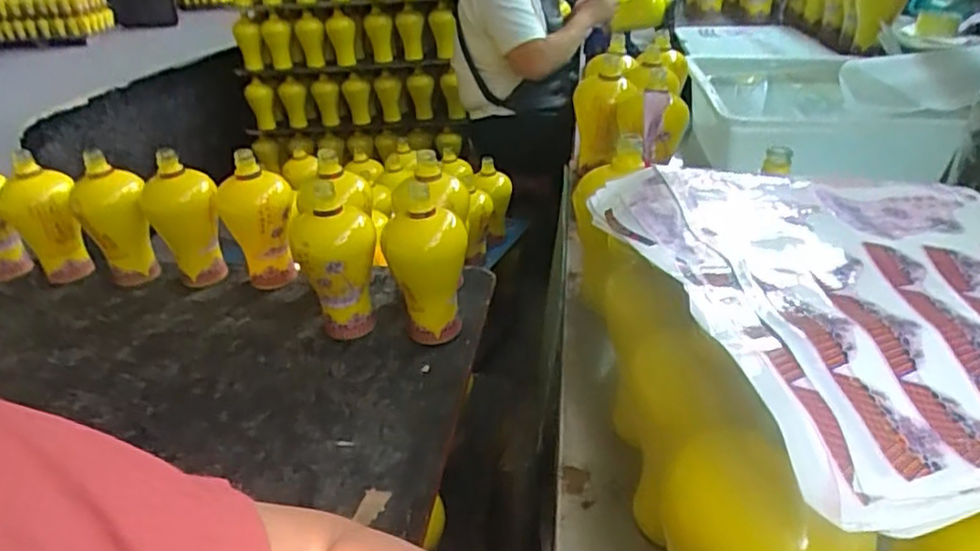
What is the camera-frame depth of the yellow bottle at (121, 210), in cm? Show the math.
Edges: (97, 148), (122, 286)
Actual span parallel to the image plane ≈ 21.0 cm
Apparent span = √((122 - 97)² + (286 - 148)²) = 140 px
Focal length ≈ 660 px
Distance = focal length × actual span / apparent span = 660 × 21.0 / 140 = 99.0 cm
